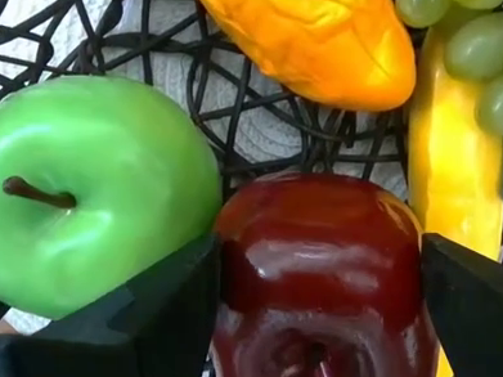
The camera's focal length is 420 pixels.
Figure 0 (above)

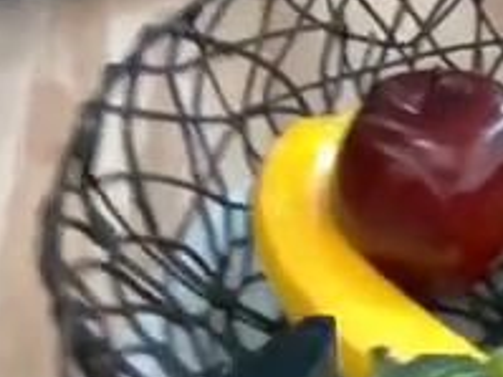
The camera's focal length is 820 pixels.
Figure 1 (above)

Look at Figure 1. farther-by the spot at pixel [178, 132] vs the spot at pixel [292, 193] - 0.14 metres
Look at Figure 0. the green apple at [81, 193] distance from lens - 0.11 metres
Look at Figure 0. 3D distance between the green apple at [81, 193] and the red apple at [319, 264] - 0.06 metres
